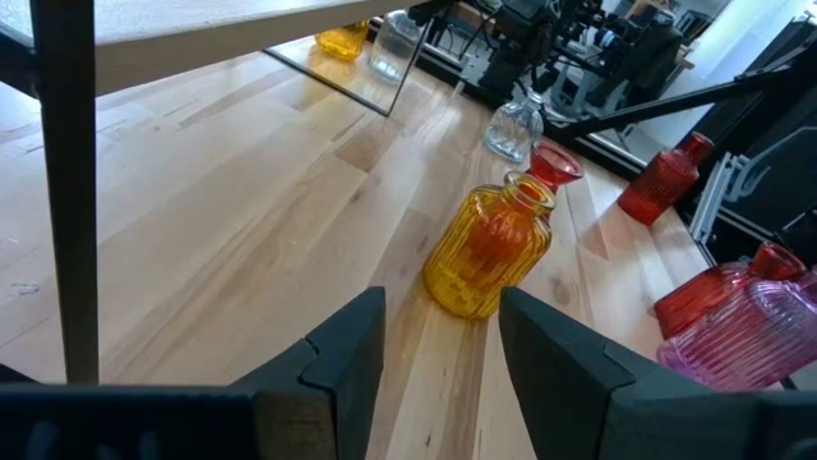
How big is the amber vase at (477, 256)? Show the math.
Physical size: about 10.1 cm
Opposite edges: (439, 302), (541, 182)
Size in the image = sqrt((541 - 439)^2 + (302 - 182)^2) = 157 px
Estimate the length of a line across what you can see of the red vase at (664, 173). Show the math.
Physical size: about 5.7 cm
Opposite edges: (652, 161), (684, 192)
Size in the image = sqrt((684 - 652)^2 + (192 - 161)^2) = 45 px
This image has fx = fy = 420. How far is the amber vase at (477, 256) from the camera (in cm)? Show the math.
Depth = focal length * physical size / size in the image = 420 * 10.1 / 157 = 27.0 cm
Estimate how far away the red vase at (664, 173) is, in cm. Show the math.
Depth = focal length * physical size / size in the image = 420 * 5.7 / 45 = 53.2 cm
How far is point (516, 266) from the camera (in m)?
0.255
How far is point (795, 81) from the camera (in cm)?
56.7
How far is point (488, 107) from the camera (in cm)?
67.6
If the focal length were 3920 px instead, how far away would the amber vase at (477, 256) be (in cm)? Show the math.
Depth = focal length * physical size / size in the image = 3920 * 10.1 / 157 = 252.2 cm
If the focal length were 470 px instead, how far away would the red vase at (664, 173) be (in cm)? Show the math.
Depth = focal length * physical size / size in the image = 470 * 5.7 / 45 = 59.5 cm
